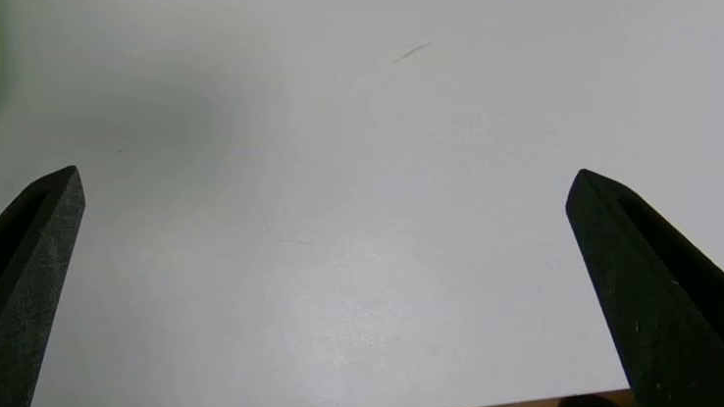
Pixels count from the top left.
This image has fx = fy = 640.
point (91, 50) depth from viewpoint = 29.4 cm
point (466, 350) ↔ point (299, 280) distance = 9.8 cm
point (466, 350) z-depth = 34.9 cm
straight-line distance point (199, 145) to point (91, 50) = 6.9 cm
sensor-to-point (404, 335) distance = 34.0 cm
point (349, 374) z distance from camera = 33.4 cm
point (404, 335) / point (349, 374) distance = 3.5 cm
